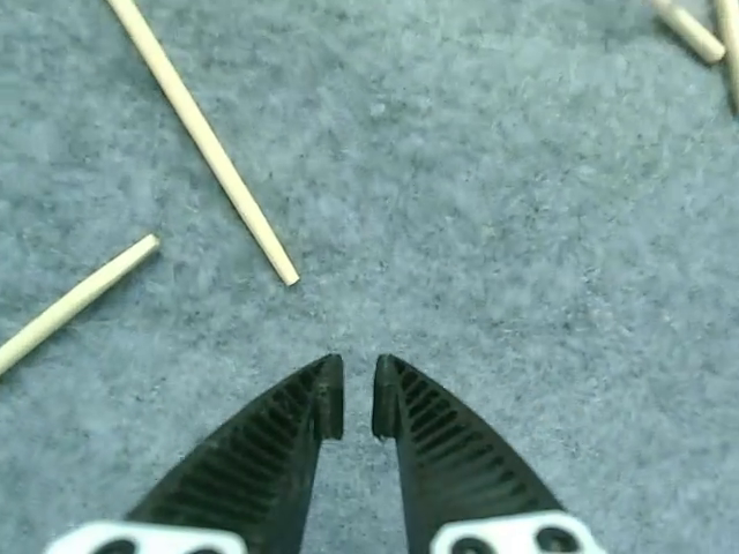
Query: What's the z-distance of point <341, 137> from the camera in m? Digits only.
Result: 0.152
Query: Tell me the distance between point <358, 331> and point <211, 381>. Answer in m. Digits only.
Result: 0.046
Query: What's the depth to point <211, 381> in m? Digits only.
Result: 0.156
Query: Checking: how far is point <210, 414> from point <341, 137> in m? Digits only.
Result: 0.091
